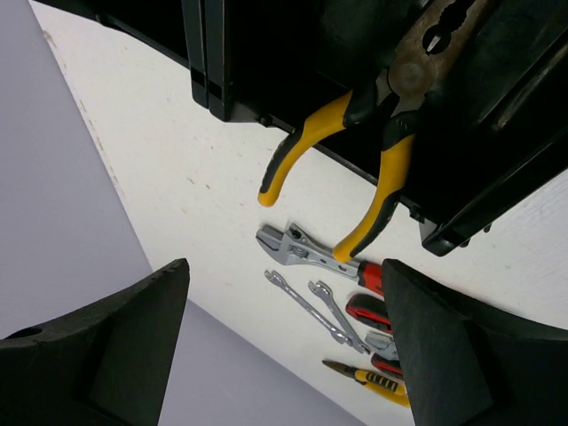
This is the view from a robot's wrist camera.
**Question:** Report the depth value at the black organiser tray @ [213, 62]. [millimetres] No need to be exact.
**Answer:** Approximately 135mm.

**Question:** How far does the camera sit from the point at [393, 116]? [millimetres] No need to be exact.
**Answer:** Approximately 149mm.

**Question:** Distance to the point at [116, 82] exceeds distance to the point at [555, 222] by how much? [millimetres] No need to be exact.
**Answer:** Depth difference is 153mm.

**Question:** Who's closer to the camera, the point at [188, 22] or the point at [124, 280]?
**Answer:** The point at [188, 22].

